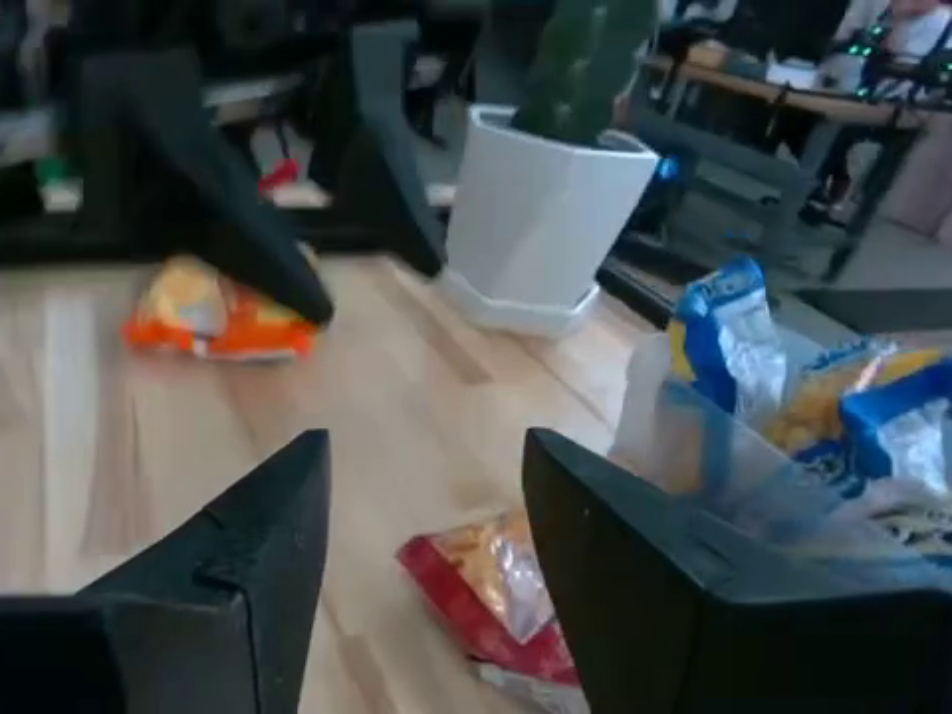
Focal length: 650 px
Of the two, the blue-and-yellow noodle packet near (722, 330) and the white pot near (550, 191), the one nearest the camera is the blue-and-yellow noodle packet.
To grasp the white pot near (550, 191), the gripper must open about 11 centimeters.
